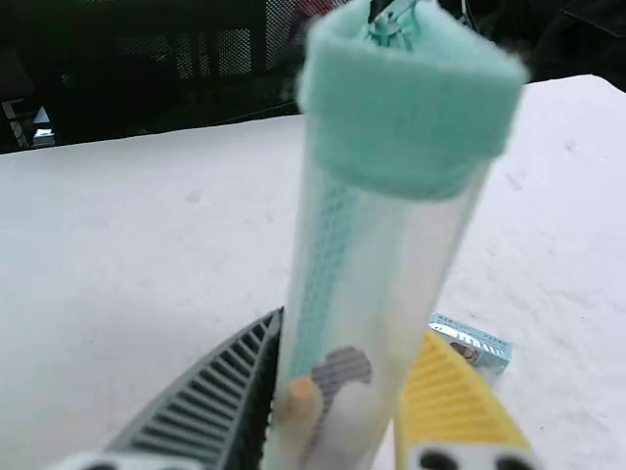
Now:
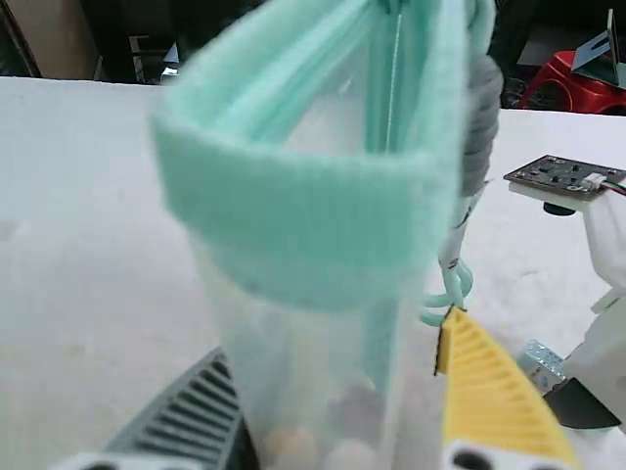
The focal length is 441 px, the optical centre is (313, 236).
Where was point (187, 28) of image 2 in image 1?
[48, 87]
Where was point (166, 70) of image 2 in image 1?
[39, 132]
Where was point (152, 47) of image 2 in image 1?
[24, 110]
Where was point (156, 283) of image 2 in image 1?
[51, 354]
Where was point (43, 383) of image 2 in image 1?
out of view
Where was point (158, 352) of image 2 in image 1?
[66, 424]
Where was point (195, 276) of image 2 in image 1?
[93, 336]
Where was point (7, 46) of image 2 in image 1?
out of view
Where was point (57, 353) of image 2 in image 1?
out of view
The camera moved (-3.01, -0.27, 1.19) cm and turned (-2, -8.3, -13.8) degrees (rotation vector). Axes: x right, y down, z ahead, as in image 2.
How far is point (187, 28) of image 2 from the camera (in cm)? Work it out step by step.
Match in image 1: (48, 87)
Lens distortion: small
Corrected for the turn = (48, 87) rotated by (2, 8.3, 13.8) degrees = (166, 31)
Shift in x = 166 - 187 = -21 px
Pixels from centre = 166 - 313 = -147 px
Depth = (focal length * move right - pixels from centre * move ahead) / shift = (441 * (-3.01) - (-147) * 1.19) / (-21) = (-1327.41 - (-174.93)) / (-21) = -1152.48 / (-21) = 54.9 cm
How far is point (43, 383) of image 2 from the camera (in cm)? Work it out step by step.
Match in image 1: out of view, so can't triangulate
Estimated depth ≈ 22.5 cm
